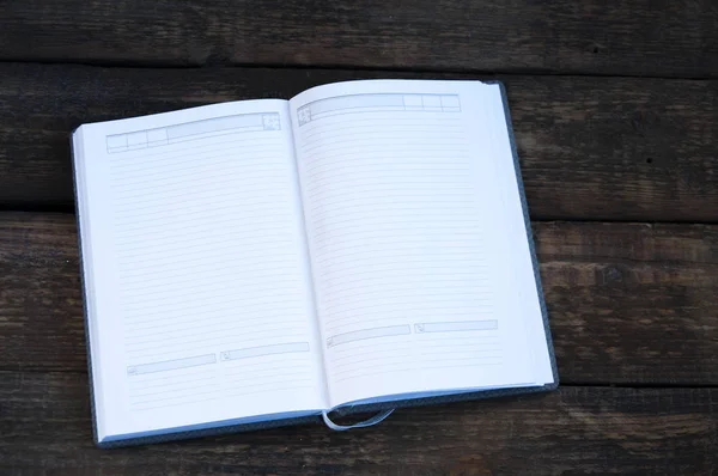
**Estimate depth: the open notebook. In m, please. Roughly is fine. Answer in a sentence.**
The open notebook appears at a camera distance of 0.93 m.

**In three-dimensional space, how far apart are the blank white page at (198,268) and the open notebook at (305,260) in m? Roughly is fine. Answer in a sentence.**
Going straight from the blank white page at (198,268) to the open notebook at (305,260) covers 0.07 m.

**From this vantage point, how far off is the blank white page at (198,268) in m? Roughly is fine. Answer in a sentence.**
The blank white page at (198,268) has a depth from the camera of 0.92 m.

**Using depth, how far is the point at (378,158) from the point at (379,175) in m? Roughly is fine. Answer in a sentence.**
The point at (379,175) lies at a distance from the point at (378,158) of about 0.01 m.

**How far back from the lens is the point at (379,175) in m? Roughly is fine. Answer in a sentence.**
From the viewpoint of this photo, the point at (379,175) is 0.94 m away.

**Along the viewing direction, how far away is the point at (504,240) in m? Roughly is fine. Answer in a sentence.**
The z-distance from the camera to the point at (504,240) is 0.95 m.

